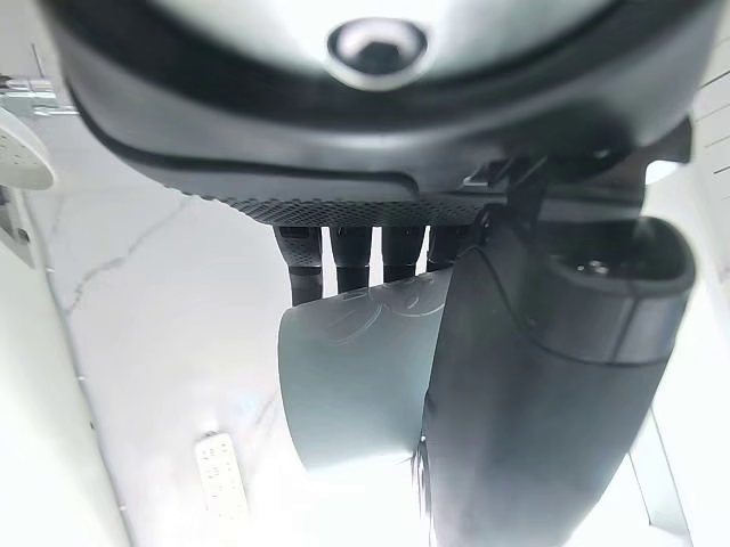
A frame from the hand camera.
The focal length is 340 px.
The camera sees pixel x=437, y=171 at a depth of 0.058 meters.
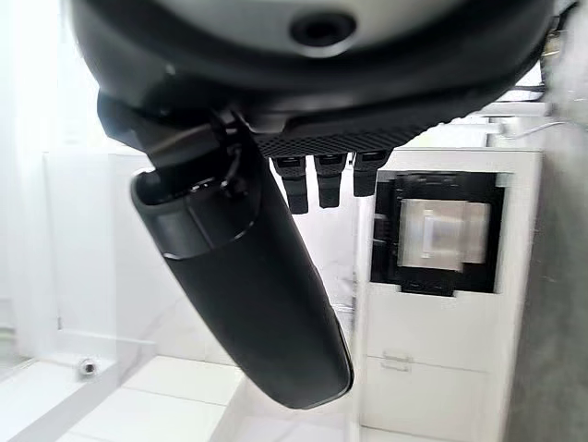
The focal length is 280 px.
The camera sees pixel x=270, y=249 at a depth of 0.068 meters.
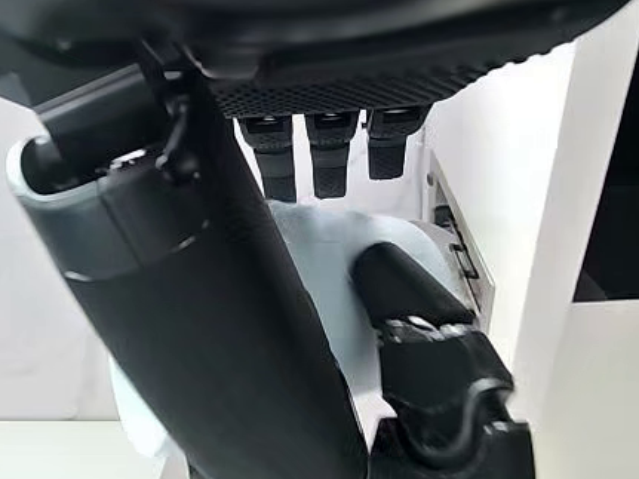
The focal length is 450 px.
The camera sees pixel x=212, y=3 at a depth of 0.048 meters.
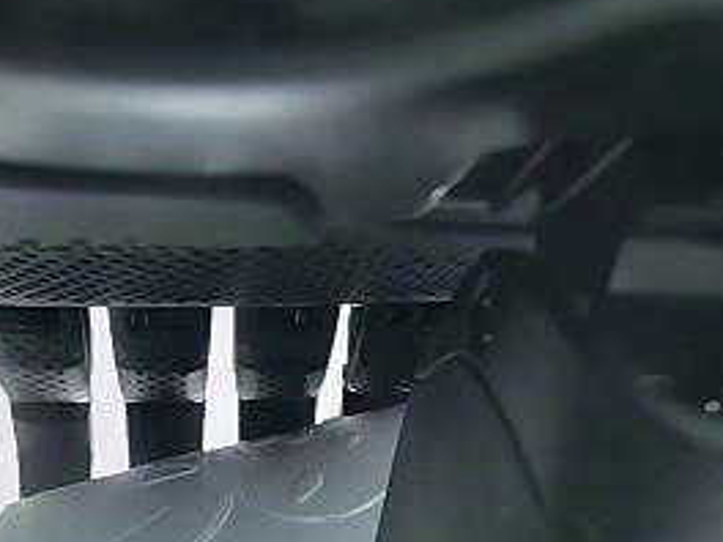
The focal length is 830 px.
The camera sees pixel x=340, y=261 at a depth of 0.079 meters.
